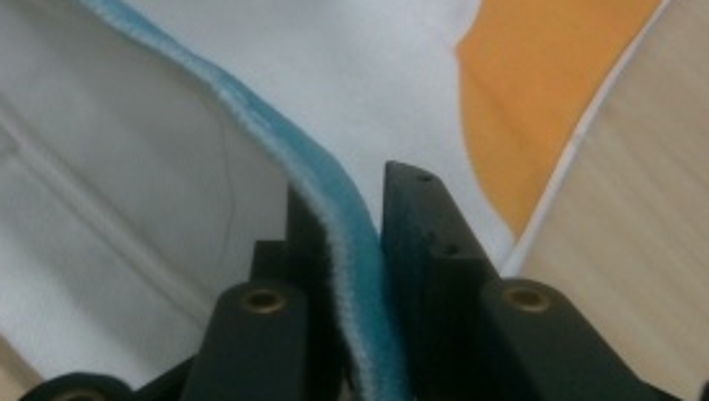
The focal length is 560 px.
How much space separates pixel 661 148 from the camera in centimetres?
19.7

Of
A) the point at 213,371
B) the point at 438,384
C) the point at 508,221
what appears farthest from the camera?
the point at 508,221

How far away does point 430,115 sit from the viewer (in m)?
0.169

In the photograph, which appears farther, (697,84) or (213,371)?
(697,84)

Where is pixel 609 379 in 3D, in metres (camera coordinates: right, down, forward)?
(0.026, 0.018, 0.060)

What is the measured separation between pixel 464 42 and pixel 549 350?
0.456 feet

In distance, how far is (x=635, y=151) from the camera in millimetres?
191

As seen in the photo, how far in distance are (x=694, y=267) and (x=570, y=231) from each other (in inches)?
1.79

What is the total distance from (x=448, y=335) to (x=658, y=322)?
11.8cm

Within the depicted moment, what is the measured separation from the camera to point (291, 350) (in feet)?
0.206

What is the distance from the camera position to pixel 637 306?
169 mm

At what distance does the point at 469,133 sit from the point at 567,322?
4.25 inches

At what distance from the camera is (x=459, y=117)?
0.172 meters

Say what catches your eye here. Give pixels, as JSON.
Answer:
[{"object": "bag", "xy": [278, 133]}]

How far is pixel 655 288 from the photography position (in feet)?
0.569

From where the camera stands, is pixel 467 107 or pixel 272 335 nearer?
pixel 272 335

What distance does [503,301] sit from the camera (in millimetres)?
73

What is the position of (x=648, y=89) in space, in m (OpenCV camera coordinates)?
(0.103, -0.040, 0.206)
